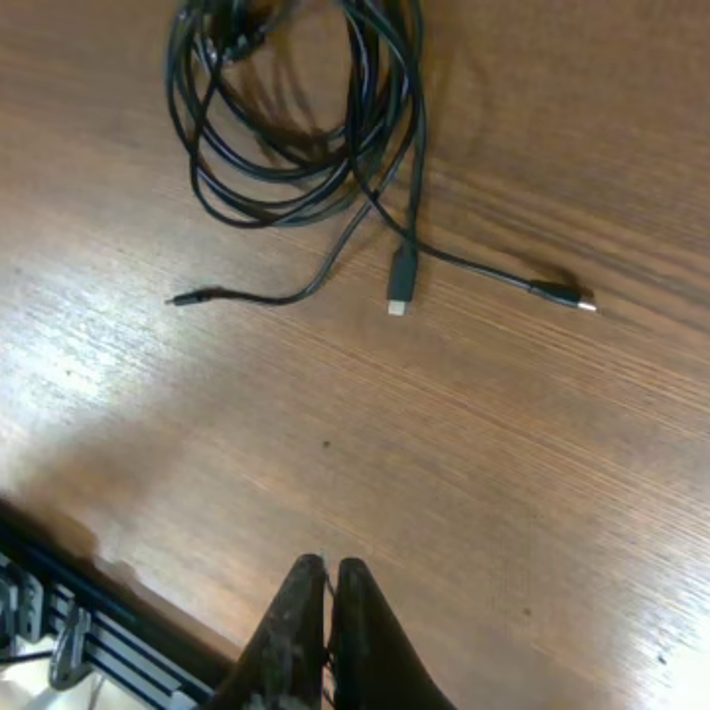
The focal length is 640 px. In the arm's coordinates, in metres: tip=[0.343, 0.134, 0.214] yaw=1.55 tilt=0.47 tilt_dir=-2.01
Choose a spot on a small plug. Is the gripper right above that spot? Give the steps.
Small plug: at (405, 267)
Where the gripper would land: (547, 323)
Gap right in the image ≈ -0.067 m
Gap up in the image ≈ 0.023 m
Image right, in the arm's axes = (cos(yaw), sin(yaw)) = (cos(1.55), sin(1.55)) = (0.021, 1.000)
Image up, in the arm's axes = (-sin(yaw), cos(yaw)) = (-1.000, 0.021)
Move = gap right × image right + gap up × image up = -0.067 × (0.021, 1.000) + 0.023 × (-1.000, 0.021) = (-0.024, -0.067) m
New position = tip + move = (0.343, 0.134) + (-0.024, -0.067) = (0.319, 0.067) m
Length of the move = √((-0.024)² + (-0.067)²) = 0.071 m
Lined up (within 0.02 m)? 0.071 ≥ 0.02, so no
